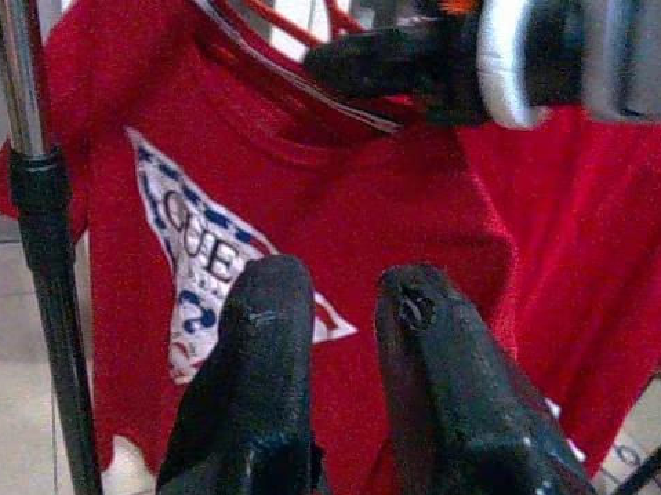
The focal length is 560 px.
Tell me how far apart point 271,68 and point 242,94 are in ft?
0.114

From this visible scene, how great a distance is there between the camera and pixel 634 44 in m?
0.195

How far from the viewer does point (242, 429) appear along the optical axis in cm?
6.0

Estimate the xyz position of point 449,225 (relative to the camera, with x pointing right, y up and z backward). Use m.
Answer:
(0.062, 0.012, -0.301)

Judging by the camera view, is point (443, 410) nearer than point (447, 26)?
Yes

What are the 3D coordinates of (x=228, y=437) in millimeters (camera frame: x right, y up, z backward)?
(-11, -21, -60)

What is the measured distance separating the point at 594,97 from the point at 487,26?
0.048 meters

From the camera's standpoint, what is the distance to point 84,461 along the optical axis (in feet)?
1.628

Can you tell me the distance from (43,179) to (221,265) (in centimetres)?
14.1

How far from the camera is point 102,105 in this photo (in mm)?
359

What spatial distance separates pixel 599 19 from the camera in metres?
0.198

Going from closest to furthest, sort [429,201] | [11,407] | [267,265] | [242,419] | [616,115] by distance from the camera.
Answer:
[242,419], [267,265], [616,115], [429,201], [11,407]

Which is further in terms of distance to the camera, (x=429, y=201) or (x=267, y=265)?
(x=429, y=201)

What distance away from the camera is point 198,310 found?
0.430 metres

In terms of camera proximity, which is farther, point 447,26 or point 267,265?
point 447,26

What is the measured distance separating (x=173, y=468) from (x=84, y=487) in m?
0.540

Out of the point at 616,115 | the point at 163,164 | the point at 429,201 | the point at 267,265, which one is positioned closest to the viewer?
the point at 267,265

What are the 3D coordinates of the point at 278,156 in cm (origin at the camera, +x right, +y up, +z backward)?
(-3.2, 5.6, -34.1)

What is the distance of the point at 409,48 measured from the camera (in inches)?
9.42

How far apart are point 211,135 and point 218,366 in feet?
0.997

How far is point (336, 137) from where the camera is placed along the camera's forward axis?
1.050 ft

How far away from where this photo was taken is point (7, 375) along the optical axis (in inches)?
36.36

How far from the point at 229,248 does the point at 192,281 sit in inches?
1.99
